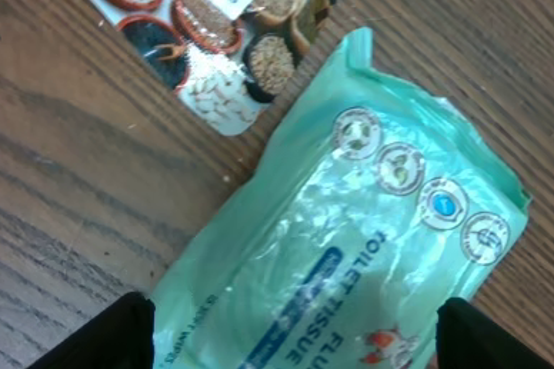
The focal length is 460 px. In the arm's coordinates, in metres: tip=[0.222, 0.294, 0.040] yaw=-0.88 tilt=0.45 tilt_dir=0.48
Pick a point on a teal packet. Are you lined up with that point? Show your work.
Teal packet: pixel (369, 229)
Spot straight below the gripper: (296, 290)
Offset right in the picture ≈ 0.019 m
Offset up in the picture ≈ 0.015 m
Picture right, in the arm's axes = (cos(yaw), sin(yaw)) = (cos(-0.88), sin(-0.88)) = (0.637, -0.771)
Picture up, in the arm's axes = (-sin(yaw), cos(yaw)) = (0.771, 0.637)
Move = offset right × picture right + offset up × picture up = 0.019 × (0.637, -0.771) + 0.015 × (0.771, 0.637) = (0.024, -0.005) m
Target = tip + move = (0.222, 0.294) + (0.024, -0.005) = (0.246, 0.289) m
Distance to move = √(0.024² + (-0.005)²) = 0.025 m
Lined up (within 0.02 m)? 0.025 ≥ 0.02, so no
